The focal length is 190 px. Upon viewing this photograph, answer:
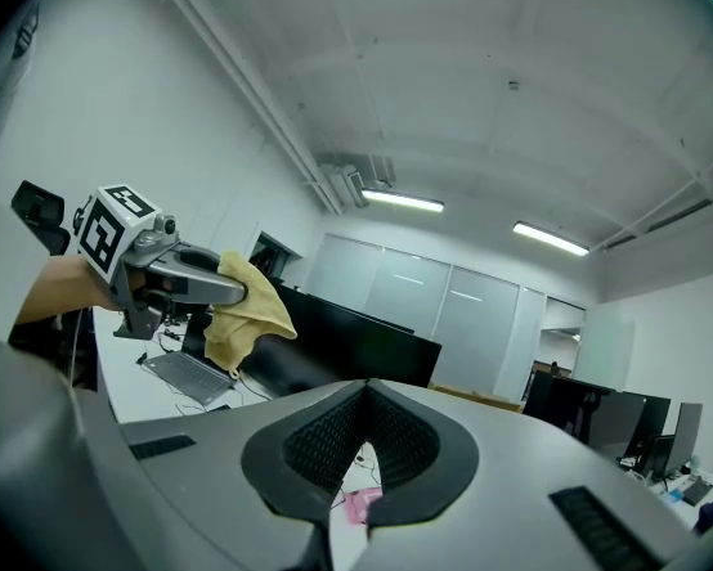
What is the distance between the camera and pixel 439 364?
2658 mm

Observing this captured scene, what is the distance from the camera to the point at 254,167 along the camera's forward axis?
2.155 m

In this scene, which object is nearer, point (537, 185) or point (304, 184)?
point (537, 185)

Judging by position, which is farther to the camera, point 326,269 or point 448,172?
point 326,269

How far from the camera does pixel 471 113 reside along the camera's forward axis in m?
1.539

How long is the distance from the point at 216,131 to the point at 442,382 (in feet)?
14.226

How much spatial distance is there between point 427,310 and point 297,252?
248.1cm

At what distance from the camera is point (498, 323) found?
8.222 ft

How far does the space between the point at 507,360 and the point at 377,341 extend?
301.5 cm

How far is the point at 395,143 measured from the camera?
7.876 feet

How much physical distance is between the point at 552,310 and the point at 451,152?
2944 millimetres

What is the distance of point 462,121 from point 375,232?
2179 mm

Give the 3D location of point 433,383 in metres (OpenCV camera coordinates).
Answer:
(0.928, 1.226, 2.144)

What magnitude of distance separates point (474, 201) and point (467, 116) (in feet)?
5.401

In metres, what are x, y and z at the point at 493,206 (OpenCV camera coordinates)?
(2.402, -1.410, 2.810)

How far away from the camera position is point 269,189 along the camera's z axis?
2.503m

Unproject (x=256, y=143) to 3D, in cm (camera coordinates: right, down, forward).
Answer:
(-130.4, -179.5, 202.7)

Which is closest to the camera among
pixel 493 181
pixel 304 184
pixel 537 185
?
pixel 537 185

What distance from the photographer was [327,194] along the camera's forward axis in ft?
10.142

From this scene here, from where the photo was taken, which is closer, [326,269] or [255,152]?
[255,152]

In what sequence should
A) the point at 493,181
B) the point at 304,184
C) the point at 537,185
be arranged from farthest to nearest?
the point at 304,184 > the point at 493,181 > the point at 537,185

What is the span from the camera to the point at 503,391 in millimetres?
2263

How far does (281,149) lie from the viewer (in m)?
2.388
